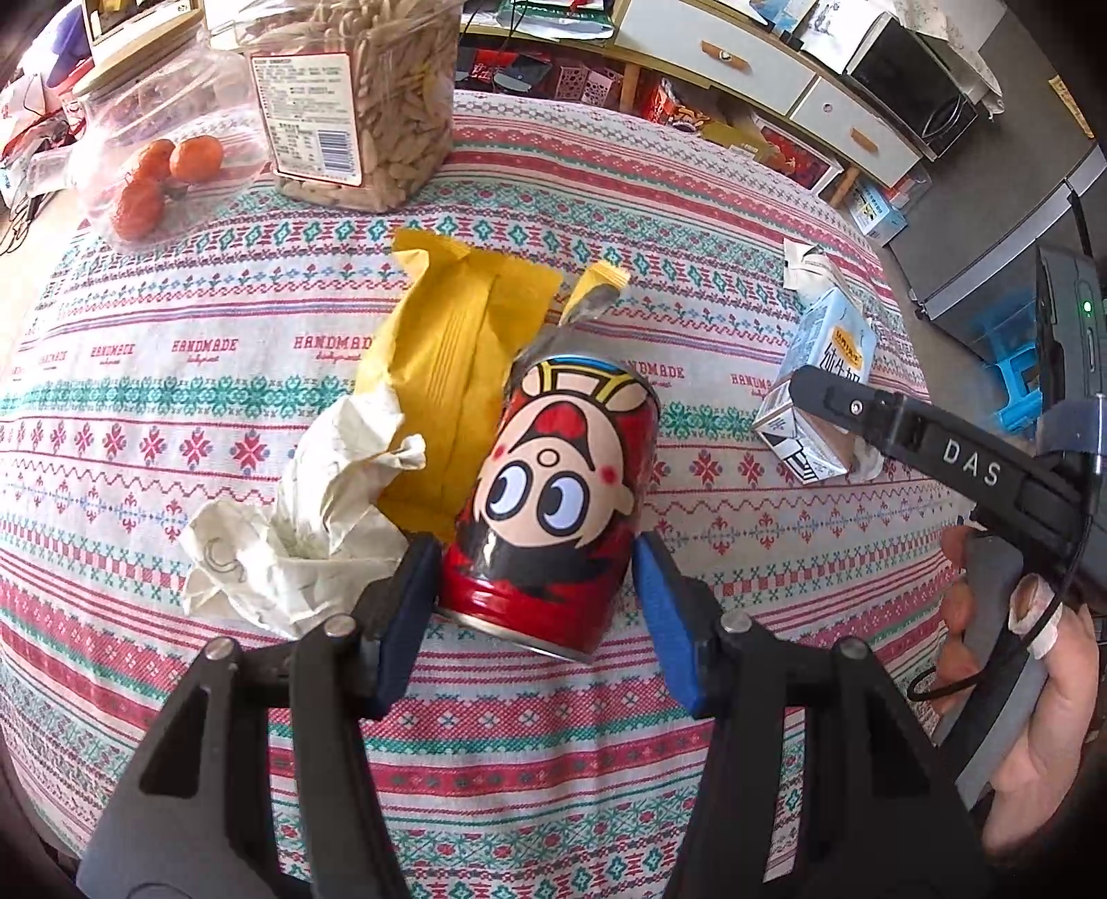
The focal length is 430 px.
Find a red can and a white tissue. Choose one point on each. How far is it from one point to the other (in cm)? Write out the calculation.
Red can: at (536, 563), depth ≈ 9.7 cm
White tissue: at (286, 566), depth ≈ 10.1 cm
Gap in the image plane ≈ 7.1 cm
Depth gap = 10.1 - 9.7 = 0.4 cm
Distance = sqrt(gap in the image plane^2 + depth gap^2) = sqrt(7.1^2 + 0.4^2) = 7.1 cm
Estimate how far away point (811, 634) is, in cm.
16.7
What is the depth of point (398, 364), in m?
0.138
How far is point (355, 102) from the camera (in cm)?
12.3
